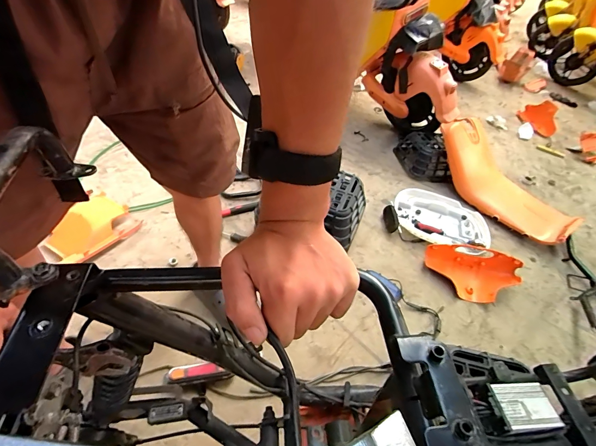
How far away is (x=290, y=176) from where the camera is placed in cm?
23.1

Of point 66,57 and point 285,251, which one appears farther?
point 66,57

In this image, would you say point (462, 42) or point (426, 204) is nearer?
point (426, 204)

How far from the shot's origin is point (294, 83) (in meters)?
0.19

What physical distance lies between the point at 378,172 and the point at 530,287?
690mm

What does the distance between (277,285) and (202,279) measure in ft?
0.25

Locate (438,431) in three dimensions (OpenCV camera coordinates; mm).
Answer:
(81, 121, 188)

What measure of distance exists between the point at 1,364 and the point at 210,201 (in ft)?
1.67

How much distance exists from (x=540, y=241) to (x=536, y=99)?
1.00 meters

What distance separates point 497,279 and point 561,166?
86.8 centimetres

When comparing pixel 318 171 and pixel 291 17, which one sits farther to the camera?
pixel 318 171

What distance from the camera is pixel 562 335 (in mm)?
996

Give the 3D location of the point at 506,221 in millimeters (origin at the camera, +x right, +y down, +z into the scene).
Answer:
(784, -7, 1226)

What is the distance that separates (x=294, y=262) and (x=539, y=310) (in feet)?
3.76

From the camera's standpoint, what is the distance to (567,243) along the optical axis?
3.958 feet

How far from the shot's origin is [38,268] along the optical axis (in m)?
0.22

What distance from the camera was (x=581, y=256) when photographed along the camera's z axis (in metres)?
1.23

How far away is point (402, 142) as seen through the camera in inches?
57.41

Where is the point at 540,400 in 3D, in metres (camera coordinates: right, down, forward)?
(0.398, 0.292, 0.535)

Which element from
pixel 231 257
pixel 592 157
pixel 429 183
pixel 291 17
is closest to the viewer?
pixel 291 17

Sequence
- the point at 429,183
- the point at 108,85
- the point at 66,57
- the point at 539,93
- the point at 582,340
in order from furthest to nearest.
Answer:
the point at 539,93 → the point at 429,183 → the point at 582,340 → the point at 108,85 → the point at 66,57

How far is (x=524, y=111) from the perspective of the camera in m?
1.67

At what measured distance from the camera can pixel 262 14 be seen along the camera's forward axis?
0.624 feet
